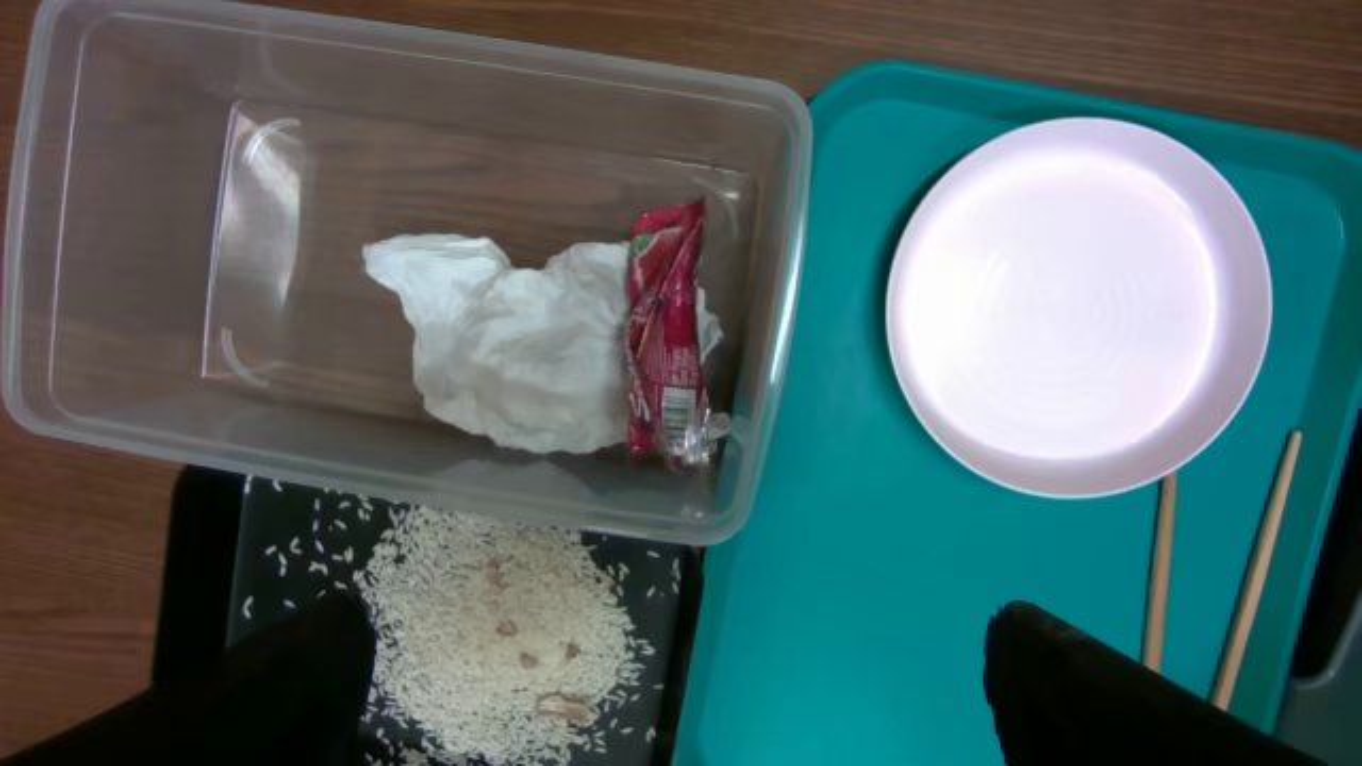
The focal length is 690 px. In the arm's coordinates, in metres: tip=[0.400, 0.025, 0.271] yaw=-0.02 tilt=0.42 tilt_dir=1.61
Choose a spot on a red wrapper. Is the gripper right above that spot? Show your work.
Red wrapper: pixel (669, 403)
Going straight down, the gripper lands at: (694, 433)
Error right in the picture ≈ -0.012 m
Error up in the picture ≈ 0.015 m
Picture right, in the arm's axes = (cos(yaw), sin(yaw)) = (cos(-0.02), sin(-0.02)) = (1.000, -0.020)
Picture up, in the arm's axes = (-sin(yaw), cos(yaw)) = (0.020, 1.000)
Move = error right × picture right + error up × picture up = -0.012 × (1.000, -0.020) + 0.015 × (0.020, 1.000) = (-0.012, 0.015) m
Goal = tip + move = (0.400, 0.025) + (-0.012, 0.015) = (0.388, 0.040) m
Distance to move = √((-0.012)² + 0.015²) = 0.019 m
Lined up (within 0.02 m)? 0.019 < 0.02, so yes
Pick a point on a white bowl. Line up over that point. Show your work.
White bowl: pixel (1080, 311)
Going straight down, the gripper lands at: (694, 433)
Error right in the picture ≈ 0.200 m
Error up in the picture ≈ 0.062 m
Picture right, in the arm's axes = (cos(yaw), sin(yaw)) = (cos(-0.02), sin(-0.02)) = (1.000, -0.020)
Picture up, in the arm's axes = (-sin(yaw), cos(yaw)) = (0.020, 1.000)
Move = error right × picture right + error up × picture up = 0.200 × (1.000, -0.020) + 0.062 × (0.020, 1.000) = (0.201, 0.058) m
Goal = tip + move = (0.400, 0.025) + (0.201, 0.058) = (0.601, 0.083) m
Distance to move = √(0.201² + 0.058²) = 0.209 m
Lined up to begin with (within 0.02 m)? 0.209 ≥ 0.02, so no
